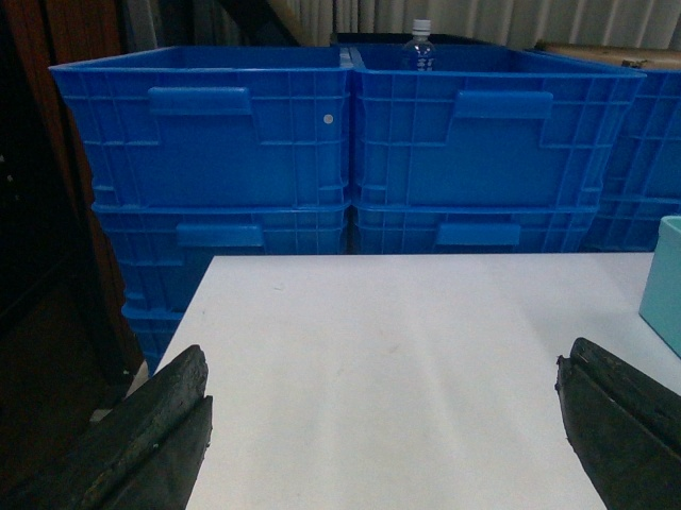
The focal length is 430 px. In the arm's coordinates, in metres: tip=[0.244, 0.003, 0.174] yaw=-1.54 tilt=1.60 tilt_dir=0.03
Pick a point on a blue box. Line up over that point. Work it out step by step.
Blue box: pixel (197, 126)
Spot straight below the gripper: below the picture
Gap right in the picture ≈ -0.169 m
Gap up in the picture ≈ 0.397 m
Picture right, in the arm's axes = (cos(yaw), sin(yaw)) = (cos(-1.54), sin(-1.54)) = (0.031, -1.000)
Picture up, in the arm's axes = (-sin(yaw), cos(yaw)) = (1.000, 0.031)
Move = gap right * picture right + gap up * picture up = -0.169 * (0.031, -1.000) + 0.397 * (1.000, 0.031) = (0.392, 0.181) m
Target = tip + move = (0.244, 0.003) + (0.392, 0.181) = (0.636, 0.184) m
Length of the move = sqrt(0.392^2 + 0.181^2) = 0.432 m
Lined up to begin with (within 0.02 m)? 0.432 >= 0.02, so no
